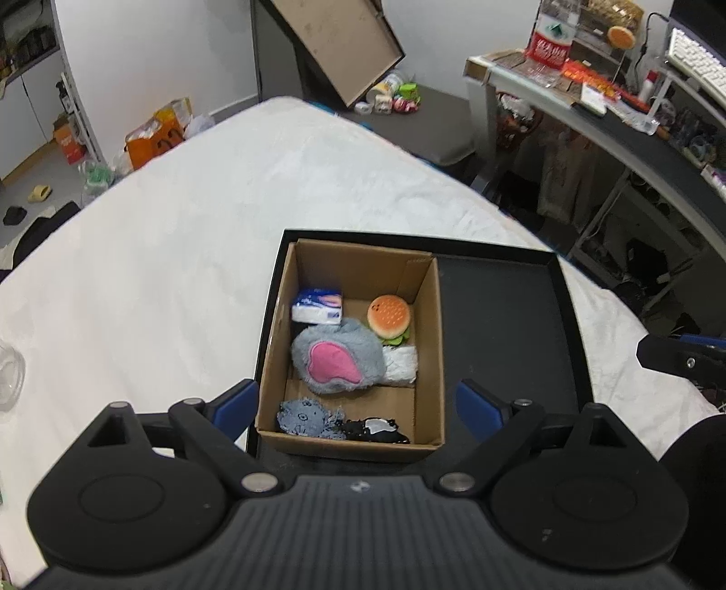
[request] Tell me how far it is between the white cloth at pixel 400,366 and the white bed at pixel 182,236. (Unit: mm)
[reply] approximately 397 millimetres
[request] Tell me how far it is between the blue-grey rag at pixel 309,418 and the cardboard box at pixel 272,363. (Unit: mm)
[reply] approximately 66 millimetres
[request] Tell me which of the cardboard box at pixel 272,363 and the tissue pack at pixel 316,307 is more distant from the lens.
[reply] the tissue pack
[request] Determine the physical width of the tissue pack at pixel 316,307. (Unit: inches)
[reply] approximately 2.0 inches
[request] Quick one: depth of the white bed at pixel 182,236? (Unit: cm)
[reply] approximately 48.9 centimetres
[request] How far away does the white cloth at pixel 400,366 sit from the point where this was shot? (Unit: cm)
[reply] approximately 35.2 centimetres
